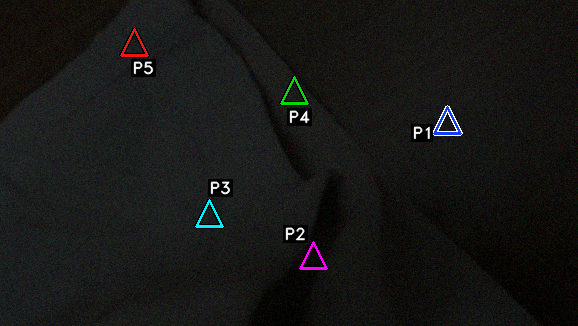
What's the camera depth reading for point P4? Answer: roughly 20.1 centimeters
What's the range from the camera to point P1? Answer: roughly 18.9 centimeters
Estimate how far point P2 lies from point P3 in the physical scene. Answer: roughly 3.7 centimeters
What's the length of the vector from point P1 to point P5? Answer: roughly 10.5 centimeters
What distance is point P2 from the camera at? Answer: roughly 19.4 centimeters
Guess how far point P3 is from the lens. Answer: roughly 20.8 centimeters
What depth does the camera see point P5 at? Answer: roughly 21.7 centimeters
